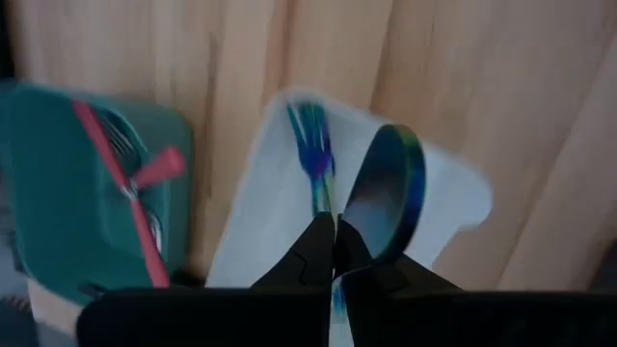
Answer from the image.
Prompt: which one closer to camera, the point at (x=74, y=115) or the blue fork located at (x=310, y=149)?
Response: The blue fork located at (x=310, y=149)

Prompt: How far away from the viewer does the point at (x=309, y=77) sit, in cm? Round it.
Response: 26 cm

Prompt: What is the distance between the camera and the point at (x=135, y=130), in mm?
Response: 224 mm

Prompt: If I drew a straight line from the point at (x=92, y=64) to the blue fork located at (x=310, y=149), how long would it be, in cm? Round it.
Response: 25 cm

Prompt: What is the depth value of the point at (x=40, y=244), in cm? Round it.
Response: 31 cm

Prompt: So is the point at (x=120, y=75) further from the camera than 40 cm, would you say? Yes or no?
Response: No

